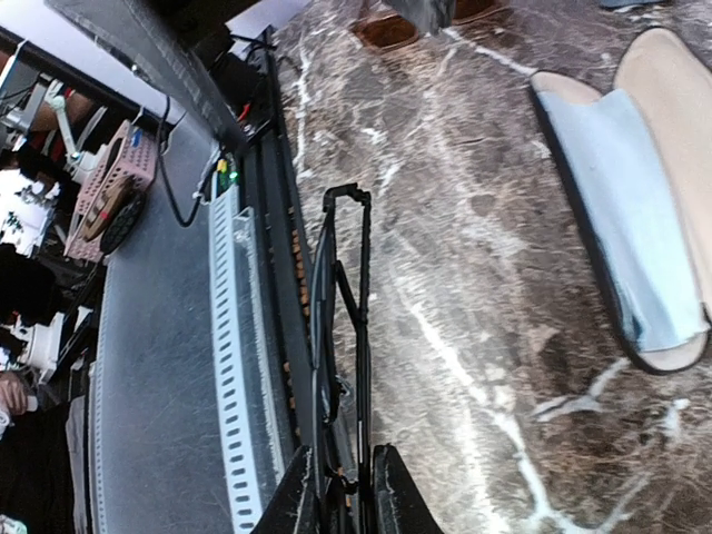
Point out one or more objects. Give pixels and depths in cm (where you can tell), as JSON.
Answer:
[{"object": "folded black thin-framed sunglasses", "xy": [363, 345]}, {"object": "open case", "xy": [651, 167], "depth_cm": 13.8}]

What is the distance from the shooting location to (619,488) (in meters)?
0.118

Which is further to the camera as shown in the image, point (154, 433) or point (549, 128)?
point (154, 433)

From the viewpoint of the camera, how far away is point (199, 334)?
0.350 m

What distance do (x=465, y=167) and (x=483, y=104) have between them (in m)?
0.052

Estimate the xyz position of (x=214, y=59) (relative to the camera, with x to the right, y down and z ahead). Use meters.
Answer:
(-0.152, -0.242, 0.381)

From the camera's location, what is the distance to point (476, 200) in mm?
216

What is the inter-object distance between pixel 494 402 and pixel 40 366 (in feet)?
3.196

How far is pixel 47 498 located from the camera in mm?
560

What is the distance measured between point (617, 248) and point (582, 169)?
38mm

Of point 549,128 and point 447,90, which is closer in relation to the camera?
point 549,128

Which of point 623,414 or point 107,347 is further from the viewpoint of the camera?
point 107,347

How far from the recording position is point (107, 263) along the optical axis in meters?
0.665

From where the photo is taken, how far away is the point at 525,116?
211 millimetres

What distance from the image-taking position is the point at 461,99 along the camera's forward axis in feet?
0.815

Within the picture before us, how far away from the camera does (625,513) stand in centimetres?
11.2

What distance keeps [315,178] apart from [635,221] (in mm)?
247

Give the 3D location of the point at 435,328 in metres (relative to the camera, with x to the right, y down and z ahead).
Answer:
(0.050, 0.034, 0.206)
